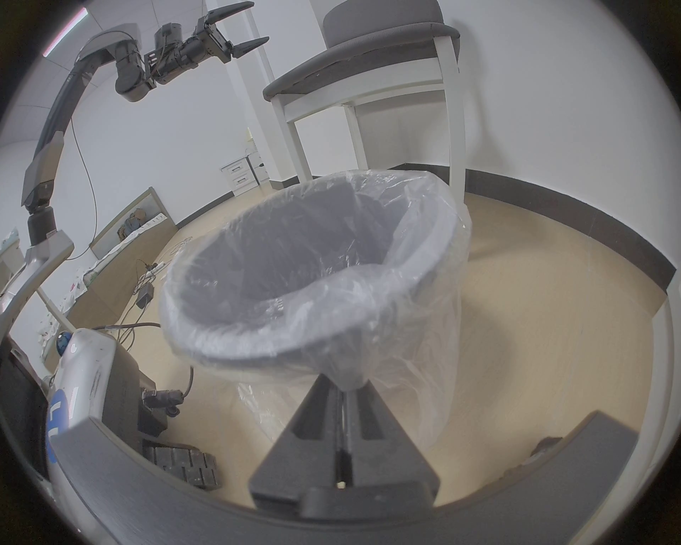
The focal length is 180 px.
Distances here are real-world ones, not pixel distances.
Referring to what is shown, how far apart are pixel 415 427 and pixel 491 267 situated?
348mm

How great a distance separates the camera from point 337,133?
655 mm

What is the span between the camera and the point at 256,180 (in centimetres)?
228.1

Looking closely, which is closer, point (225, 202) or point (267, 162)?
point (267, 162)

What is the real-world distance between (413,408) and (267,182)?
2.75m

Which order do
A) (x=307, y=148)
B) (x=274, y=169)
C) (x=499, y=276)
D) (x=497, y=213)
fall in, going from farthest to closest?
(x=274, y=169) → (x=307, y=148) → (x=497, y=213) → (x=499, y=276)

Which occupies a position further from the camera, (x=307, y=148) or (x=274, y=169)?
(x=274, y=169)

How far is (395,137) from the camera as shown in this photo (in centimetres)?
68.4

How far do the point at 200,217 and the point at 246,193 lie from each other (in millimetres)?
776

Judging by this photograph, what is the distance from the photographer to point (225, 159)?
2051 millimetres

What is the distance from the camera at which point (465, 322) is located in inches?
10.64

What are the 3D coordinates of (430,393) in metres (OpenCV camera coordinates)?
(0.117, 0.155, 0.197)

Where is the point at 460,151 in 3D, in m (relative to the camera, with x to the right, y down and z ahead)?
(0.193, -0.195, 0.227)

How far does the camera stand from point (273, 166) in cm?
124.5

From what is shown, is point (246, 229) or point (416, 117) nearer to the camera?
point (246, 229)

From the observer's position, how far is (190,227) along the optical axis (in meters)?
1.77

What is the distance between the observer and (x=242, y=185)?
223.0cm

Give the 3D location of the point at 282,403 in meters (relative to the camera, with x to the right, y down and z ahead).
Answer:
(-0.092, 0.206, 0.248)

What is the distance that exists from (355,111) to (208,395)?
918mm

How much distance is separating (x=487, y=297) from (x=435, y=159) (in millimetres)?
649

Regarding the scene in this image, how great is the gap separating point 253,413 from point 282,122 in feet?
1.89

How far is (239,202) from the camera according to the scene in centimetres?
174.9

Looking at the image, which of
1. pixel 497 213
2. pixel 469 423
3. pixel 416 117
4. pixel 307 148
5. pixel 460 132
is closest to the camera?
pixel 469 423
